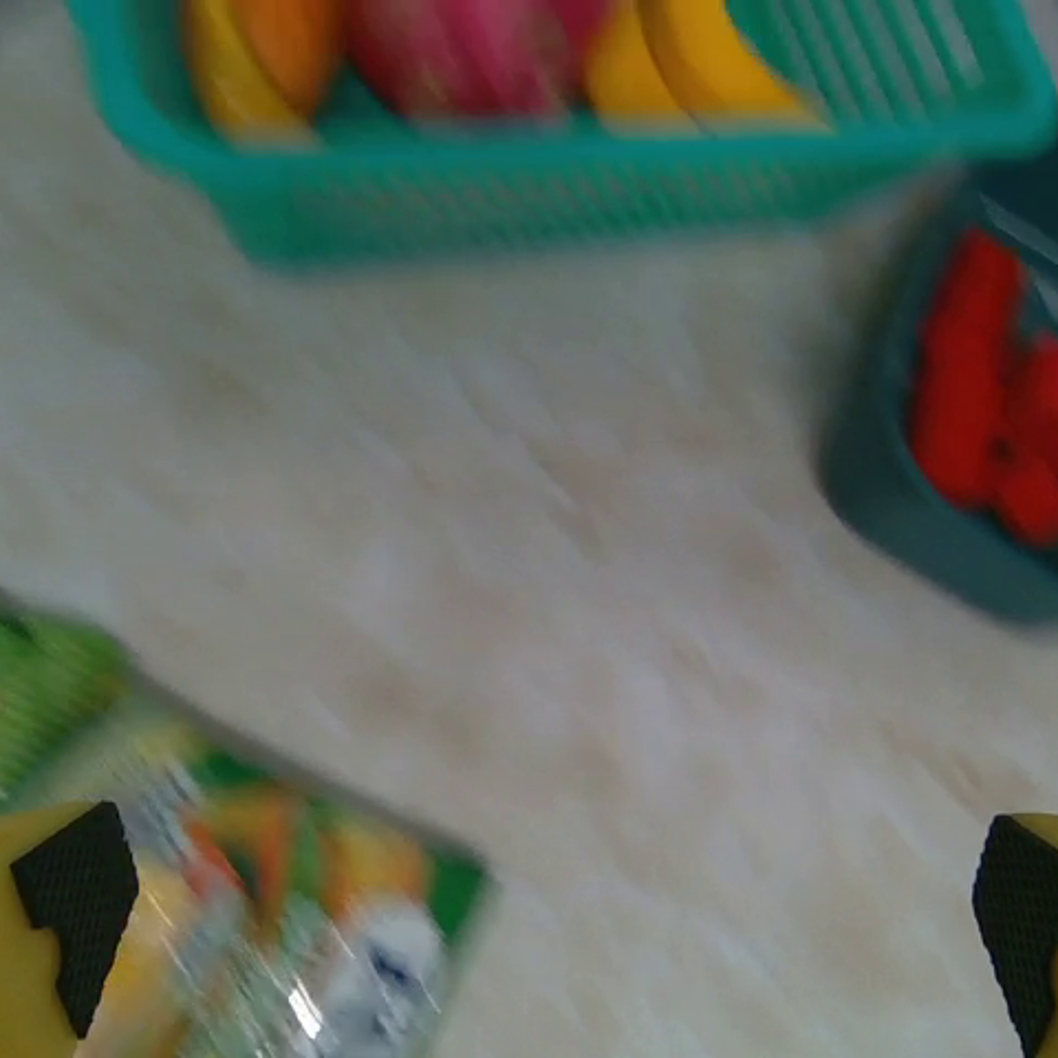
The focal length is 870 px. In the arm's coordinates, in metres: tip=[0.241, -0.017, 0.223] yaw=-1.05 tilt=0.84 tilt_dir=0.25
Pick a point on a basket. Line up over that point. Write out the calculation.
Basket: pixel (922, 82)
Spot straight below the gripper: (373, 851)
Error right in the image ≈ 0.212 m
Error up in the image ≈ 0.322 m
Image right, in the arm's axes = (cos(yaw), sin(yaw)) = (cos(-1.05), sin(-1.05)) = (0.498, -0.867)
Image up, in the arm's axes = (-sin(yaw), cos(yaw)) = (0.867, 0.498)
Move = error right · image right + error up · image up = 0.212 · (0.498, -0.867) + 0.322 · (0.867, 0.498) = (0.385, -0.023) m
New position = tip + move = (0.241, -0.017) + (0.385, -0.023) = (0.626, -0.040) m
Distance to move = √(0.385² + (-0.023)²) = 0.386 m
Lined up to begin with (within 0.02 m)? 0.386 ≥ 0.02, so no
